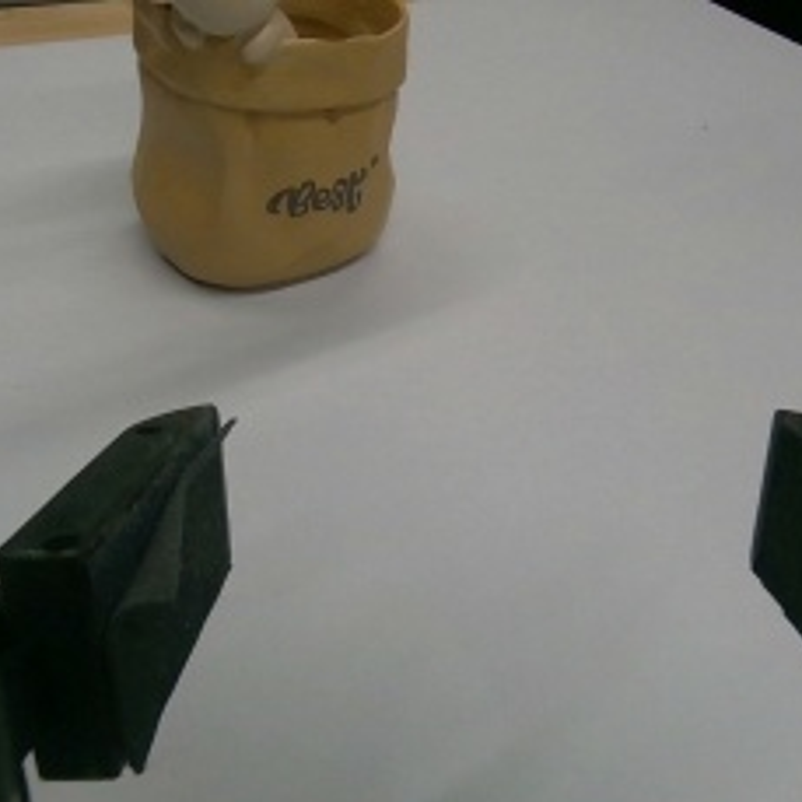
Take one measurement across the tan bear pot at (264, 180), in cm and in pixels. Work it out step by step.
Actual size ~ 7.6 cm
Opposite edges: (138, 143), (390, 143)
Apparent size = 390 - 138 = 252 px
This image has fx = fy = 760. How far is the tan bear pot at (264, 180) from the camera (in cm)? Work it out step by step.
Distance from the camera = focal length * actual size / apparent size = 760 * 7.6 / 252 = 22.9 cm
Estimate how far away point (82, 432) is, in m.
0.194
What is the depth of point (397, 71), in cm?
22.3
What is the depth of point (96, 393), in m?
0.204
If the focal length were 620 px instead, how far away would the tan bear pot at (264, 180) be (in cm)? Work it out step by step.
Distance from the camera = focal length * actual size / apparent size = 620 * 7.6 / 252 = 18.7 cm
